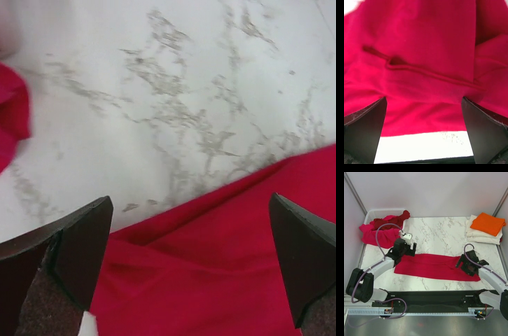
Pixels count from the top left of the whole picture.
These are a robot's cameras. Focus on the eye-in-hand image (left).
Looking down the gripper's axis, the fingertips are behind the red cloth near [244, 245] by 1.9cm.
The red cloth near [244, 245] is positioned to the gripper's right.
